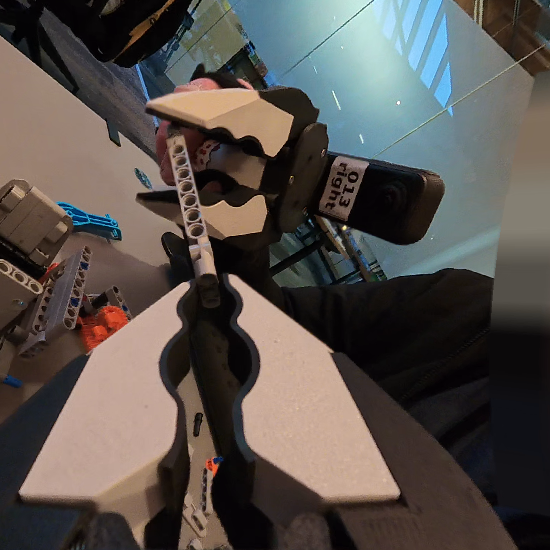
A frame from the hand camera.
depth order the surface at (340, 495) vs the surface at (403, 159) - farther ... The surface at (403, 159)
the surface at (158, 315) camera depth ... 10.4 centimeters
range the surface at (435, 178) to the surface at (340, 495) ... 22.5 centimeters
farther object (the surface at (247, 430) | the surface at (353, 179)) ... The surface at (353, 179)
range the surface at (403, 159) to the surface at (247, 430) ... 232.9 centimeters
the surface at (103, 498) distance from viewpoint ... 5.5 centimeters
